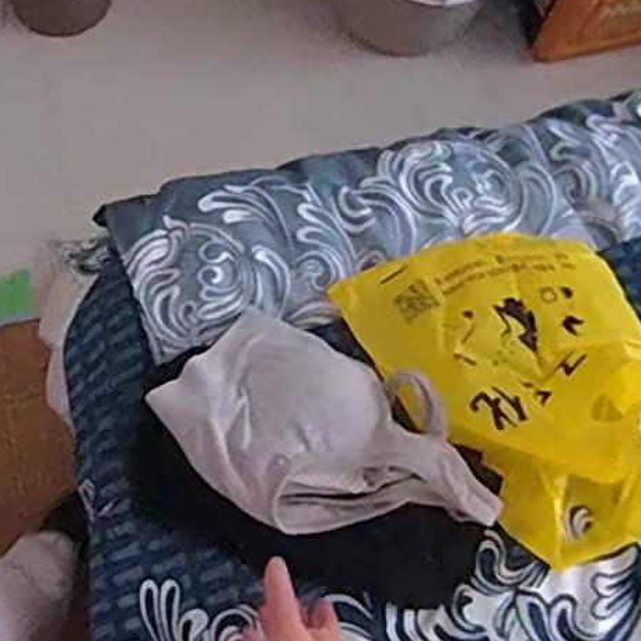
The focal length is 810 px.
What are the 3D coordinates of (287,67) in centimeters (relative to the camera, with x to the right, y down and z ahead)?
(-7.2, -52.4, 169.0)

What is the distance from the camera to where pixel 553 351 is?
0.681 meters

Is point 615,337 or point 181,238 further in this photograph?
point 181,238

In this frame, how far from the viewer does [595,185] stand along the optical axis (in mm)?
833

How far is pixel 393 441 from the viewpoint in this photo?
0.638 metres

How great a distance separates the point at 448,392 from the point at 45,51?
1.331 m

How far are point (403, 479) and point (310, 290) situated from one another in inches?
7.92

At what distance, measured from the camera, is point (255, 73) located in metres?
1.705

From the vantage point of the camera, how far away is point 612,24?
158.4cm

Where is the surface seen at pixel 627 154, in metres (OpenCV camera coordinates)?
(0.310, -0.169, 0.866)

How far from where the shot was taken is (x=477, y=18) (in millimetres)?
1603

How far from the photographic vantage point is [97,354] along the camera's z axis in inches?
30.39

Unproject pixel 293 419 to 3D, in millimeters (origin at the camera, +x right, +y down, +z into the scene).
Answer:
(-23, 78, 641)

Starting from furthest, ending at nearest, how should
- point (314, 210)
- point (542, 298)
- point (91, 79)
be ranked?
point (91, 79)
point (314, 210)
point (542, 298)

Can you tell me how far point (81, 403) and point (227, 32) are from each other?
3.712ft

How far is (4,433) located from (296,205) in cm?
72.1

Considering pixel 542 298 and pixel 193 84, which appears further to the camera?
pixel 193 84

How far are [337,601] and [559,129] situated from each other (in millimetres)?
520

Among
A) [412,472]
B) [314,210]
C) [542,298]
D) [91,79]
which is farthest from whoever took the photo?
[91,79]

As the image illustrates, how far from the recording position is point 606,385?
62.8cm

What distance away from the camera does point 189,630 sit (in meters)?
0.656

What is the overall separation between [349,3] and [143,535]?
1.247 meters

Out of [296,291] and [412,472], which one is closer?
[412,472]
